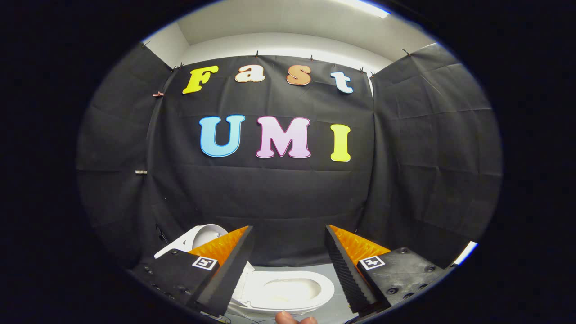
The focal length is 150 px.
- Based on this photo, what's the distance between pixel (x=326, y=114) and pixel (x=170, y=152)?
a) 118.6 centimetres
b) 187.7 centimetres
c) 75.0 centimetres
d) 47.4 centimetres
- a) 118.6 centimetres
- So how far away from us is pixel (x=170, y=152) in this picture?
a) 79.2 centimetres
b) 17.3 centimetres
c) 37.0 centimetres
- a) 79.2 centimetres
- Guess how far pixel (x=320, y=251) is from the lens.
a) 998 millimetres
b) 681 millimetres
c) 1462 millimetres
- a) 998 millimetres
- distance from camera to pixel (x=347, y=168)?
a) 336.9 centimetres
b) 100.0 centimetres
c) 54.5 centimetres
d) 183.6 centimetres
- b) 100.0 centimetres
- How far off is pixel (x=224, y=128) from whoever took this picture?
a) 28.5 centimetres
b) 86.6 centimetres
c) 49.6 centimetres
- b) 86.6 centimetres
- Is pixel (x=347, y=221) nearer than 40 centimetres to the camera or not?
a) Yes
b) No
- b) No
